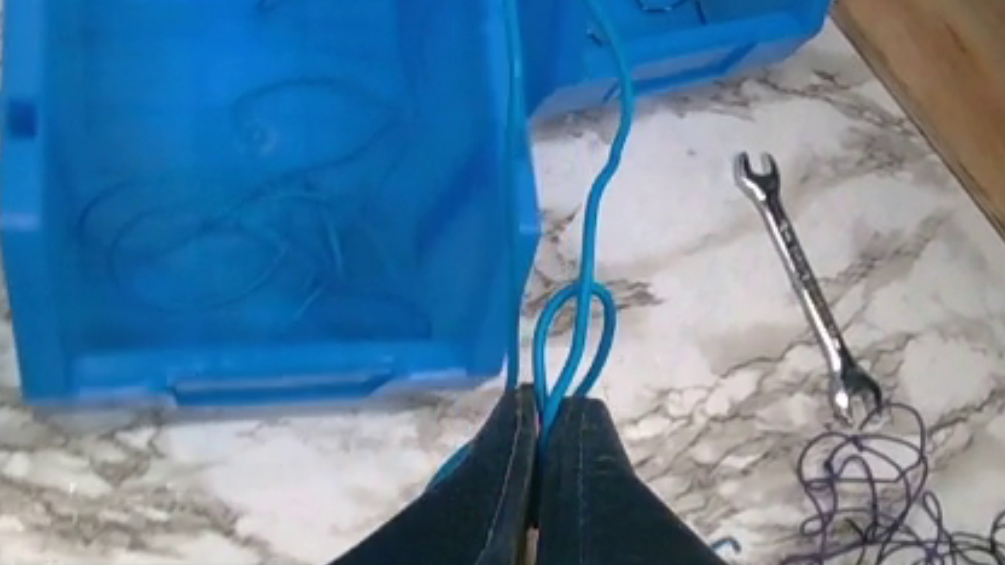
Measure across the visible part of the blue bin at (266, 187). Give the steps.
Actual size ≈ 14.3 cm
Edge pixels: (3, 57), (503, 57)
Apparent size = 503 − 3 = 500 px
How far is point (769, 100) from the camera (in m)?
0.504
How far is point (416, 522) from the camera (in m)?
0.092
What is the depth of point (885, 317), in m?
0.499
